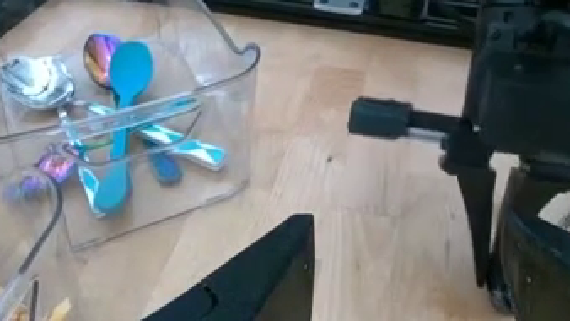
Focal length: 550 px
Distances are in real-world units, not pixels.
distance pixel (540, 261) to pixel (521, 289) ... 0.010 m
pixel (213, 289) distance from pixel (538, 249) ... 0.051 m
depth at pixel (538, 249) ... 0.084 m
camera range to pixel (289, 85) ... 0.482 m
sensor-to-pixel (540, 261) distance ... 0.083 m
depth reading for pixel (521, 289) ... 0.091 m
